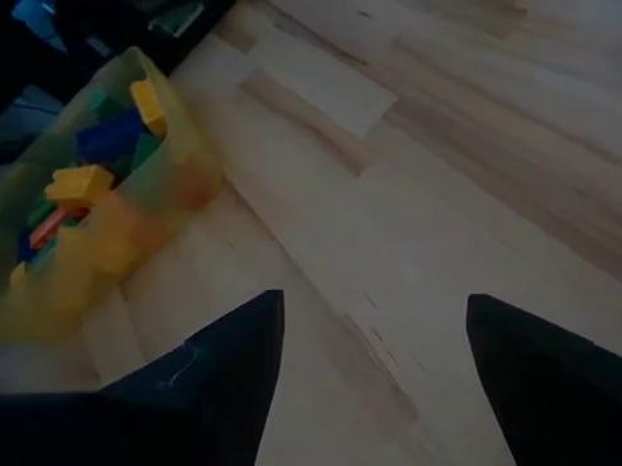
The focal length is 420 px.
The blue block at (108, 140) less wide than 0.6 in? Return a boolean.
False
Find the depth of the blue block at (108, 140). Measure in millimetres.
375
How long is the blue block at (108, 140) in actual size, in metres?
0.064
